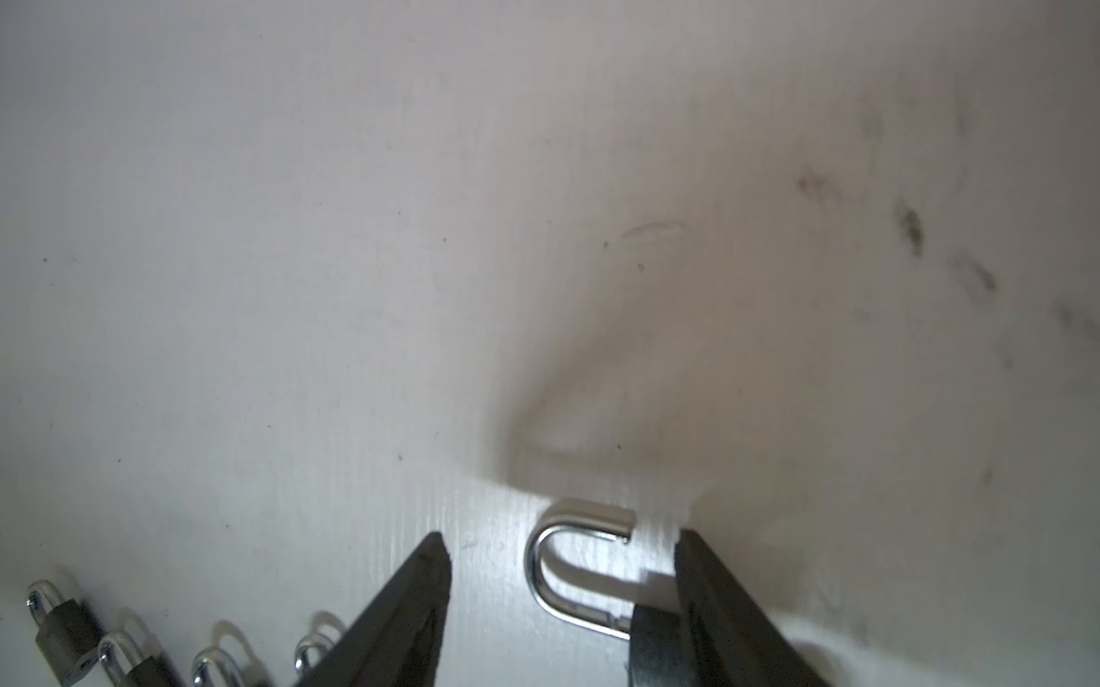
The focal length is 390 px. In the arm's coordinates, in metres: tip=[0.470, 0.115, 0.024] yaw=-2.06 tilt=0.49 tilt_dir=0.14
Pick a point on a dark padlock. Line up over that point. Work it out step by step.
Dark padlock: pixel (128, 654)
Going straight down, the gripper lands at: (572, 524)
Gap right in the image ≈ -0.231 m
Gap up in the image ≈ -0.105 m
Image right, in the arm's axes = (cos(yaw), sin(yaw)) = (cos(-2.06), sin(-2.06)) = (-0.470, -0.883)
Image up, in the arm's axes = (-sin(yaw), cos(yaw)) = (0.883, -0.470)
Move = gap right × image right + gap up × image up = -0.231 × (-0.470, -0.883) + (-0.105) × (0.883, -0.470) = (0.016, 0.253) m
New position = tip + move = (0.470, 0.115) + (0.016, 0.253) = (0.486, 0.368) m
Distance to move = √(0.016² + 0.253²) = 0.254 m
Already lined up (within 0.02 m)? 0.254 ≥ 0.02, so no
